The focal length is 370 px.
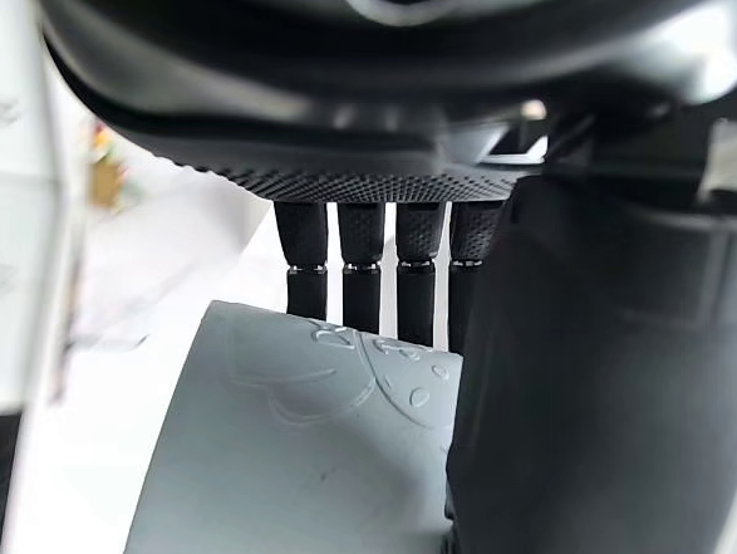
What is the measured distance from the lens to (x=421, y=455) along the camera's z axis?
81mm

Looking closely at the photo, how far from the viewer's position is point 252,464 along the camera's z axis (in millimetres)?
78

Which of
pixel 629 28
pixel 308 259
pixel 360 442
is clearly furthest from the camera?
pixel 308 259

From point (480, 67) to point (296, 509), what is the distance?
0.083m

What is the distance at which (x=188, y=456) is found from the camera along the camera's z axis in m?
0.077

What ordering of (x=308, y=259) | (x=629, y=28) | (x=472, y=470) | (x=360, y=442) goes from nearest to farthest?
(x=629, y=28) → (x=472, y=470) → (x=360, y=442) → (x=308, y=259)

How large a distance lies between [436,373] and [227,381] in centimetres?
5.0

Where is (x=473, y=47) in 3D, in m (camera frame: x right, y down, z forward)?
(0.012, -0.025, 0.043)

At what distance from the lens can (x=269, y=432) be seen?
0.081 meters

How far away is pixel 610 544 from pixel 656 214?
4.4cm

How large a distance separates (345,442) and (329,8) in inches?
3.03

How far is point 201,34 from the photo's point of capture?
0.043 meters

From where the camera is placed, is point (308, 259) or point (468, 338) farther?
point (308, 259)

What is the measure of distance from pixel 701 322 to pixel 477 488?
41 millimetres

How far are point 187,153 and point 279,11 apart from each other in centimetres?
2.6

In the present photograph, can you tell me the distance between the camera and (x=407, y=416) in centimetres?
8.6

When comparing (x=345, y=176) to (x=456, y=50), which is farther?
(x=345, y=176)

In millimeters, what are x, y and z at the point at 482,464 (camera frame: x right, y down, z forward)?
(19, 31, 59)

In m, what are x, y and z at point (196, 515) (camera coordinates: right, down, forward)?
(-0.035, 0.049, 0.074)

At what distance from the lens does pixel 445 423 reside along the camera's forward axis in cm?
8.5

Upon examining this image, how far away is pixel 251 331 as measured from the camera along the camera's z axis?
9.6 cm

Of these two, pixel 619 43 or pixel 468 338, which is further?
pixel 468 338

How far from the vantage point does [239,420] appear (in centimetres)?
8.1
